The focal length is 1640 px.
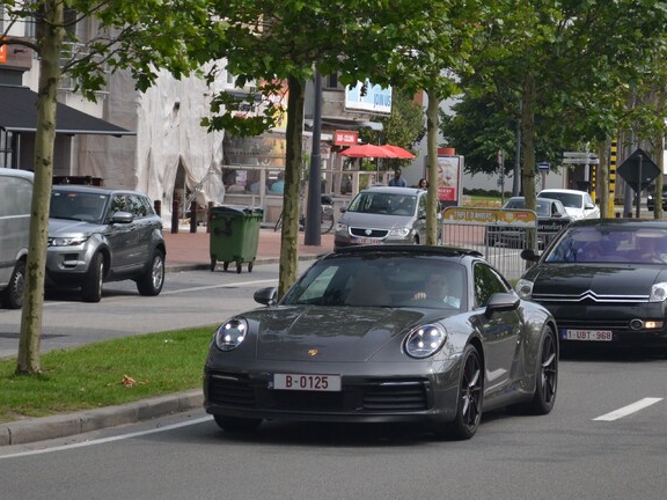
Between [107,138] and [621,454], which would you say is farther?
[107,138]

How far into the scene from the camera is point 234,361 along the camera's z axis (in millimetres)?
10793

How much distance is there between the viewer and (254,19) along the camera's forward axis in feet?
60.1

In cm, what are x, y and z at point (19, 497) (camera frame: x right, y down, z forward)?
(-163, 128, 851)

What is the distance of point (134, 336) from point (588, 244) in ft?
17.5

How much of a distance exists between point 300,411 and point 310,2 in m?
7.24

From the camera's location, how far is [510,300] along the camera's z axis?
11.8 meters

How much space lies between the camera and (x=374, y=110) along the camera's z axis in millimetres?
65617

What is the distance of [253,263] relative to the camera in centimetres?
3357

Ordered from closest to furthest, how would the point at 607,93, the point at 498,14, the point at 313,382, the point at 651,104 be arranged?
the point at 313,382
the point at 498,14
the point at 607,93
the point at 651,104

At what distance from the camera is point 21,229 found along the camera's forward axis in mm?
21774

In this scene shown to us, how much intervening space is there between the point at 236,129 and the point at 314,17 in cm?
245

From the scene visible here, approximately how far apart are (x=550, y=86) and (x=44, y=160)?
1603 centimetres

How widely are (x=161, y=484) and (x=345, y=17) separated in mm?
9218

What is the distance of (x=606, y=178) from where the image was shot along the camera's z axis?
41.6m

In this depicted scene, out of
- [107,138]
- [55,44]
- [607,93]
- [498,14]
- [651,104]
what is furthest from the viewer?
[107,138]

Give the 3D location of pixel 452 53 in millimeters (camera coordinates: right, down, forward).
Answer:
(1458, -2412, 20101)

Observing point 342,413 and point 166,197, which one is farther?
point 166,197

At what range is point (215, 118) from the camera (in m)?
19.2

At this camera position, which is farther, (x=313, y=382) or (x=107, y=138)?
(x=107, y=138)

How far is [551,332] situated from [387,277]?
1.99 meters

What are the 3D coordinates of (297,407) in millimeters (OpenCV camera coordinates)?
(-236, 1024, 10603)

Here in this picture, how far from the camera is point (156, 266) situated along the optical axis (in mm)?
26313
